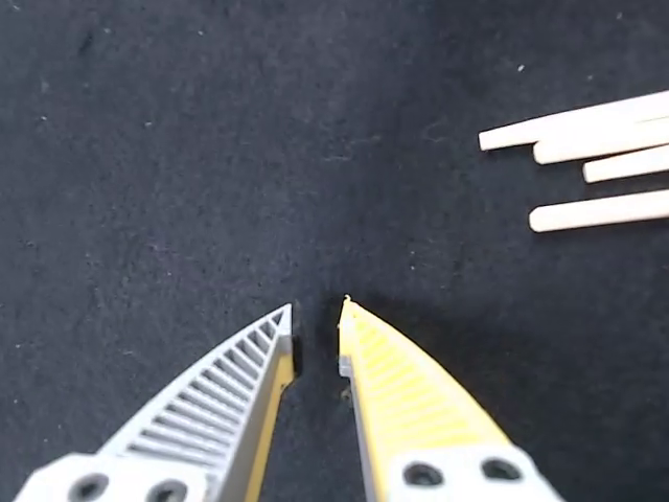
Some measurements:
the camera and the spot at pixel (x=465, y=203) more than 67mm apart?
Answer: yes
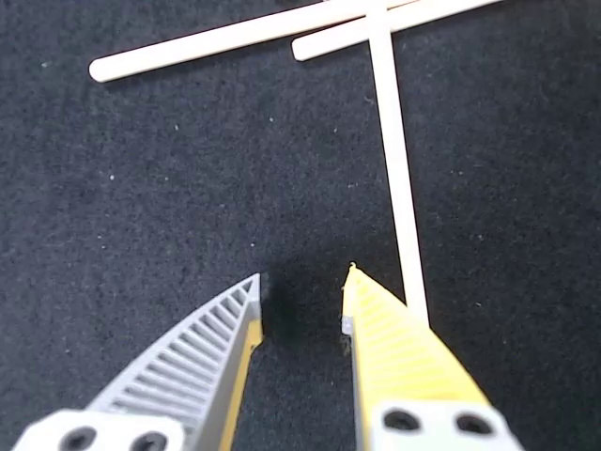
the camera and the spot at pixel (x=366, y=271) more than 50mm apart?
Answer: yes
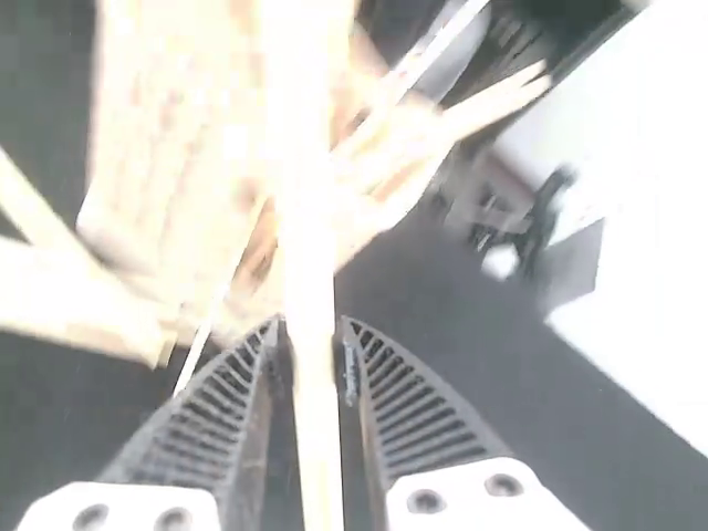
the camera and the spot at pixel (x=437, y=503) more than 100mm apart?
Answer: no
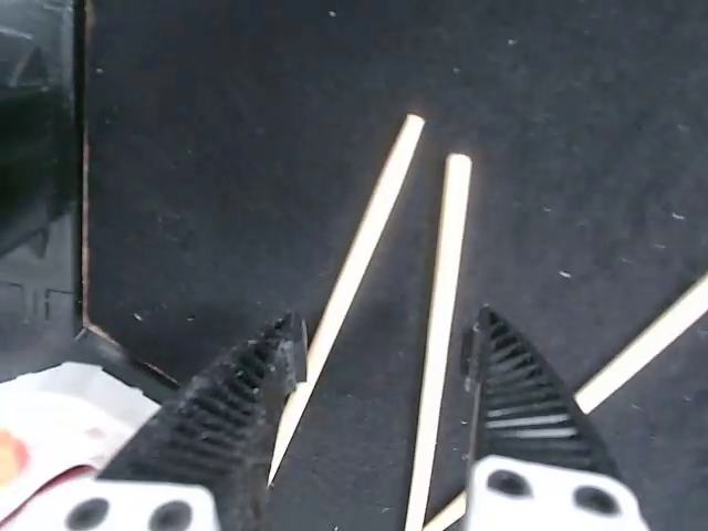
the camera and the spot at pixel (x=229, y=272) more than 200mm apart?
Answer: no
